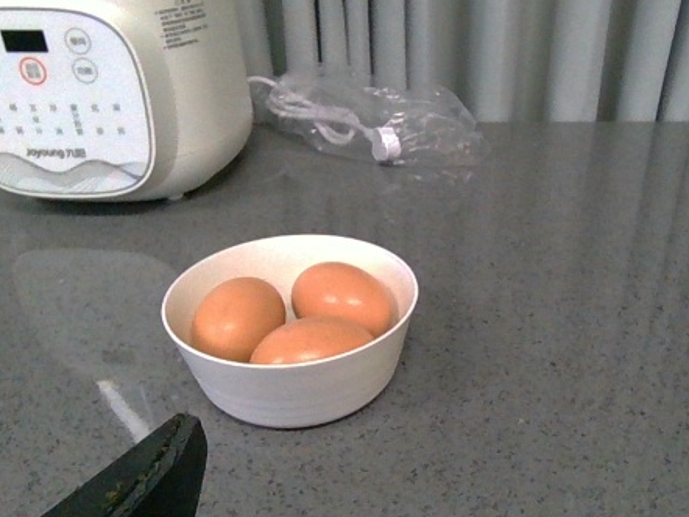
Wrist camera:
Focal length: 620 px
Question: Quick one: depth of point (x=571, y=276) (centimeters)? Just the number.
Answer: 38.6

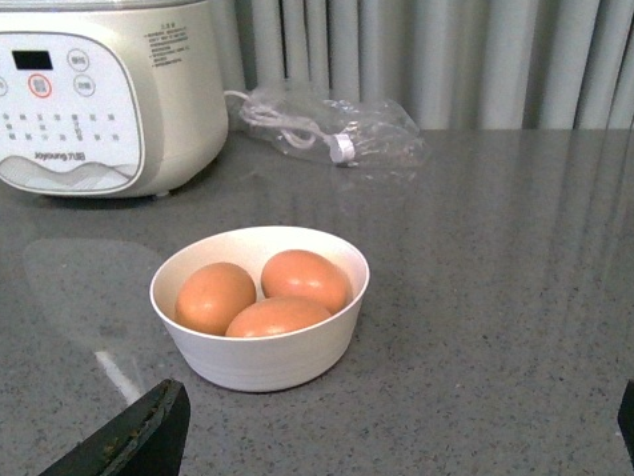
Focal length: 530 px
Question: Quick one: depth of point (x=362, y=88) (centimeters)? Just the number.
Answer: 70.6

